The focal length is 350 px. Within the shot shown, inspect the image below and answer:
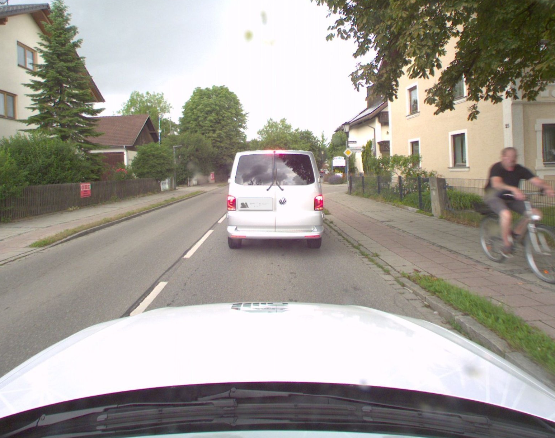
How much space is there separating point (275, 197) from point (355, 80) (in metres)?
2.68

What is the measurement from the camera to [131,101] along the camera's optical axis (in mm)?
44429

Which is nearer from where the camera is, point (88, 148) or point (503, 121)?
point (503, 121)

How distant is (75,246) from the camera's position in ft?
23.9

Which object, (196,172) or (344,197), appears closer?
(344,197)

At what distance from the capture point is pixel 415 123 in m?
18.0

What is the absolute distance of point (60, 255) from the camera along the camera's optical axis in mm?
6541

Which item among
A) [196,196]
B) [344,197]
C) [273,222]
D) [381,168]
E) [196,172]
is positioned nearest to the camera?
[273,222]

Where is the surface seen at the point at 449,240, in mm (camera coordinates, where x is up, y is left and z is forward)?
(-387, -3381, 7236)

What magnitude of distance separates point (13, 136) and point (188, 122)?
34.6 metres

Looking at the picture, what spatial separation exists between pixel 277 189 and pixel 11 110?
677 inches

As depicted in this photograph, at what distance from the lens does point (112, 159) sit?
37853mm

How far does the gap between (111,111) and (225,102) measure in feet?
53.5

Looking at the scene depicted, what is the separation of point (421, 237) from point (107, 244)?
268 inches

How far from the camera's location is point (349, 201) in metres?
16.1

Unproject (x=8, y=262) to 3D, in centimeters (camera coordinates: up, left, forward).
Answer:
(-76, 484, 613)

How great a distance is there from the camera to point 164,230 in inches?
369

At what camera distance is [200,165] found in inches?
1579

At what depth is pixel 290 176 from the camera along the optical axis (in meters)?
6.33

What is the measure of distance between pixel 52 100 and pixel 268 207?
14638 mm

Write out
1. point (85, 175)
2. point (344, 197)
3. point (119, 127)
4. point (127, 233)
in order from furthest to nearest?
1. point (119, 127)
2. point (344, 197)
3. point (85, 175)
4. point (127, 233)

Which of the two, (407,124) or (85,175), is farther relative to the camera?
(407,124)

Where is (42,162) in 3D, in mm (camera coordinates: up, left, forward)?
(2205, 9311, 13050)
